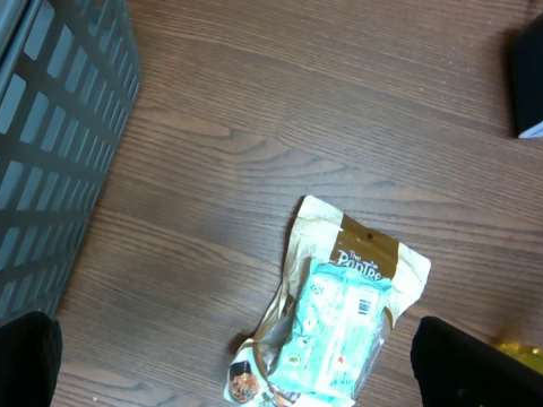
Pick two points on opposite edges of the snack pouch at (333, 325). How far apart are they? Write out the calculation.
Physical size ≈ 11.2 cm
Edge pixels: (273, 299), (381, 347)
Size in pixels = sqrt((381 - 273)^2 + (347 - 299)^2) = 118 px
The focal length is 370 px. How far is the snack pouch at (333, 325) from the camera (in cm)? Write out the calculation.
Distance from the camera = focal length * physical size / size in pixels = 370 * 11.2 / 118 = 35.1 cm
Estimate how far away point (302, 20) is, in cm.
40.7
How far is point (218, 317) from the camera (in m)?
0.388
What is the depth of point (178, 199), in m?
0.394
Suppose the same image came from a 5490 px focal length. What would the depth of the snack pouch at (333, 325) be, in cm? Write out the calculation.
Distance from the camera = focal length * physical size / size in pixels = 5490 * 11.2 / 118 = 521.1 cm
